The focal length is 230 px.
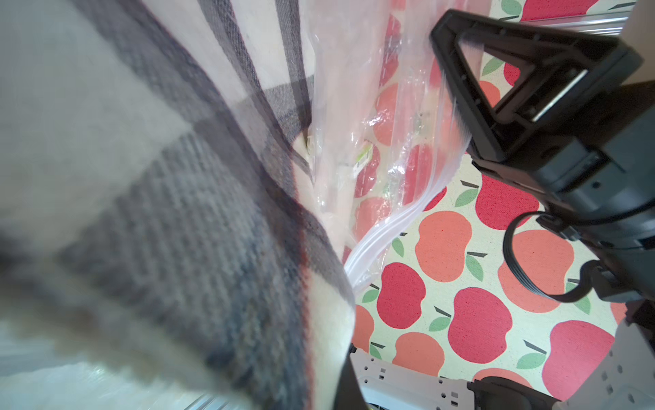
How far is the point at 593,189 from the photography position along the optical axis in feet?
0.312

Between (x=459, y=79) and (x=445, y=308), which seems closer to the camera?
(x=459, y=79)

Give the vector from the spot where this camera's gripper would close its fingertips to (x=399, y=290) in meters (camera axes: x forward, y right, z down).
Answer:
(0.605, 0.233, 0.205)

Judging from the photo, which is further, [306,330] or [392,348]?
[392,348]

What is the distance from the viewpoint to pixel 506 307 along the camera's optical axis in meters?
0.583

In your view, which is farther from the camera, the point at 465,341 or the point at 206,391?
the point at 465,341

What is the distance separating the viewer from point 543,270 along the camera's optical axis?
554 mm

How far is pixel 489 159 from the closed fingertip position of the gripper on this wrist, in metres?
0.123

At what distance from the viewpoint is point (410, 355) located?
68.3 cm

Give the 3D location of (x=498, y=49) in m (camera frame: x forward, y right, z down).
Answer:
(0.108, 0.082, -0.067)

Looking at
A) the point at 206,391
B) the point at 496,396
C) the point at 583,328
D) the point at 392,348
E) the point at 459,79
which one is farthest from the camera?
the point at 392,348

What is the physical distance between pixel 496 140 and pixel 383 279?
0.665 metres

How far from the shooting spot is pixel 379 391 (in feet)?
1.159

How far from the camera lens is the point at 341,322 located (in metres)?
0.075

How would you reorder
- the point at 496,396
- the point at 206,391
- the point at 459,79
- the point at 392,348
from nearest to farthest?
the point at 206,391, the point at 459,79, the point at 496,396, the point at 392,348

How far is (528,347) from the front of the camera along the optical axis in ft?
1.844

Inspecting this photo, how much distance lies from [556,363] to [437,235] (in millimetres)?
368

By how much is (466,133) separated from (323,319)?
12.6 centimetres

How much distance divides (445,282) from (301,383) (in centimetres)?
70.4

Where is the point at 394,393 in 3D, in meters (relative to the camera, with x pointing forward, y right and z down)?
(0.345, 0.107, 0.271)

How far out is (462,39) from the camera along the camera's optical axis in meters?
0.116

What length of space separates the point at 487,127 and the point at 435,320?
2.244 feet

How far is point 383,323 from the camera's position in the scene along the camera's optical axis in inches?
28.35

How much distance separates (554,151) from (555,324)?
696mm

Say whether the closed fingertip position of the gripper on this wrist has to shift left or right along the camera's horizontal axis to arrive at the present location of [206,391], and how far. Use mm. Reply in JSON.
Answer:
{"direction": "left", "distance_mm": 32}

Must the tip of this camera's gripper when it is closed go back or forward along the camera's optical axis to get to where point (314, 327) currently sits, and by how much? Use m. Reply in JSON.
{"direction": "back", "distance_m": 0.027}

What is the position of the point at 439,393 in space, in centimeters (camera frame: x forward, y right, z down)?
(32.7, 16.6, 25.7)
